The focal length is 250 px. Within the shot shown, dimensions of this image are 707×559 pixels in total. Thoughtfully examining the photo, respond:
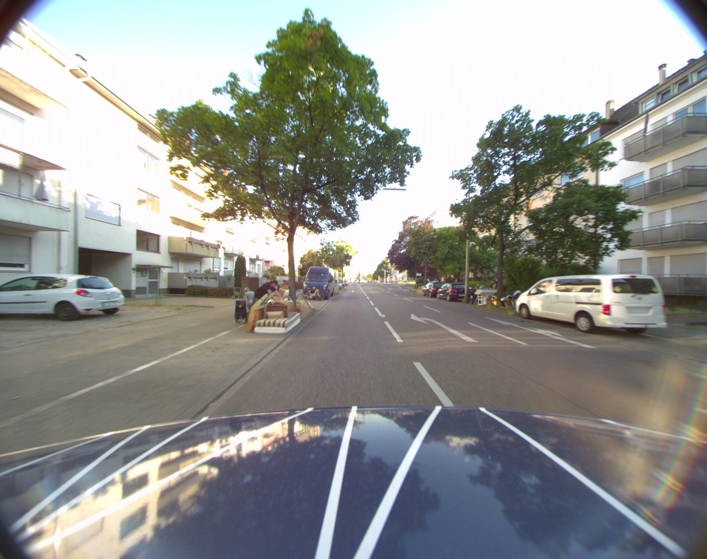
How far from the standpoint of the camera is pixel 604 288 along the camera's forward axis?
285 inches

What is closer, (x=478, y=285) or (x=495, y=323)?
(x=495, y=323)

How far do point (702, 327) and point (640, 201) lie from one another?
972cm

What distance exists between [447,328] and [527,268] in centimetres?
1170

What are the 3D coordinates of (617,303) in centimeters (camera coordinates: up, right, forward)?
(-59, 743, 703)

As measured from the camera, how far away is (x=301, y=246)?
64767 mm

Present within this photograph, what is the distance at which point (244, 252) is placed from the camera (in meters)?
32.1

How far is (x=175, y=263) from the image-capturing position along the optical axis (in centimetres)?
1981

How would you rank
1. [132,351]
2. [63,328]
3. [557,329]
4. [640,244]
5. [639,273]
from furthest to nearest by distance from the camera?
[639,273]
[640,244]
[557,329]
[63,328]
[132,351]

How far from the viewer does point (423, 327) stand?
836 centimetres

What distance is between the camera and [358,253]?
5623cm

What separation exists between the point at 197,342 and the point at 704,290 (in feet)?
75.1

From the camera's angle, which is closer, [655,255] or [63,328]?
[63,328]

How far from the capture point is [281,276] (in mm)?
38354

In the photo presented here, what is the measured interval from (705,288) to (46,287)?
92.6 feet

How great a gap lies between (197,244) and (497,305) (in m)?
21.8

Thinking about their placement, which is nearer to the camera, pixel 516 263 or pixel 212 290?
pixel 516 263

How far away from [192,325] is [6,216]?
27.0 feet

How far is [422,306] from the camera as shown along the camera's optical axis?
621 inches

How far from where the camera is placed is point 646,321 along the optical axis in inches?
275

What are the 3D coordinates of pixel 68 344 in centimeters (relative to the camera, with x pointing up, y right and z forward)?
(-146, -670, 580)

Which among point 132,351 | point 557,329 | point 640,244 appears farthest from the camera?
point 640,244

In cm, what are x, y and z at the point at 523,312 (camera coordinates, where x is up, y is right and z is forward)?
(-127, 719, 1062)
